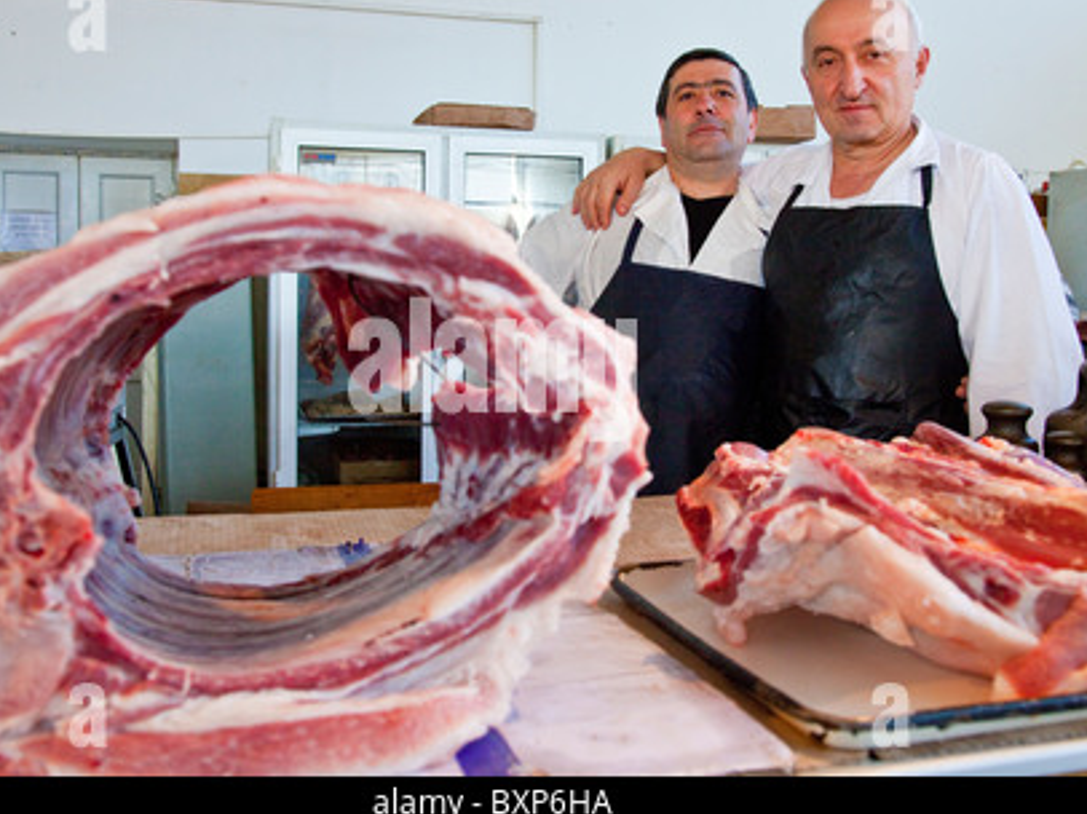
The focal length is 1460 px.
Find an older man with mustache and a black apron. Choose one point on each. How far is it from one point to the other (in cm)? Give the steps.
Older man with mustache: pixel (887, 250), depth: about 217.9 cm
Black apron: pixel (858, 322), depth: about 217.5 cm
Difference across the image: about 11.7 cm
Depth difference = 217.9 - 217.5 = 0.4 cm
Distance = sqrt(difference across the image^2 + depth difference^2) = sqrt(11.7^2 + 0.4^2) = 11.7 cm
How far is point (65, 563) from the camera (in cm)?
119.4
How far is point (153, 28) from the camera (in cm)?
374.1
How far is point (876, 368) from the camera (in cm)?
216.2
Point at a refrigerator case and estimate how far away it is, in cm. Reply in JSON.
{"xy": [429, 170], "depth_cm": 351.5}
